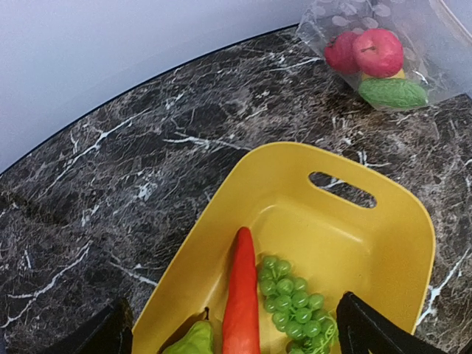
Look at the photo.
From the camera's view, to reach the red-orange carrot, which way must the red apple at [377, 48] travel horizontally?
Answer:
left
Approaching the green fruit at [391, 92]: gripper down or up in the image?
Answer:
up
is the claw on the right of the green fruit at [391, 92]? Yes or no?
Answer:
no
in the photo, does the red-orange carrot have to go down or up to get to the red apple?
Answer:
up
